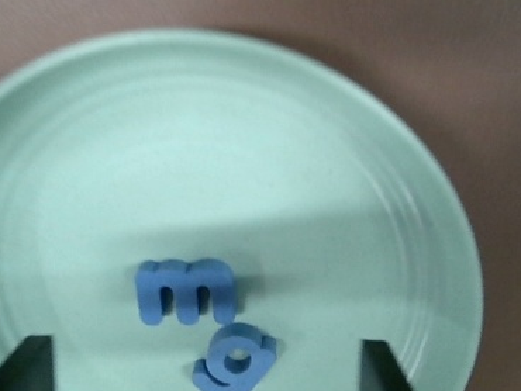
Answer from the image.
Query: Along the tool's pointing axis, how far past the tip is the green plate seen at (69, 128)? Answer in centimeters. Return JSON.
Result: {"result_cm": 3.3}
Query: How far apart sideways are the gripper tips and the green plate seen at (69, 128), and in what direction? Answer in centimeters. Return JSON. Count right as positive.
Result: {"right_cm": -5.0}
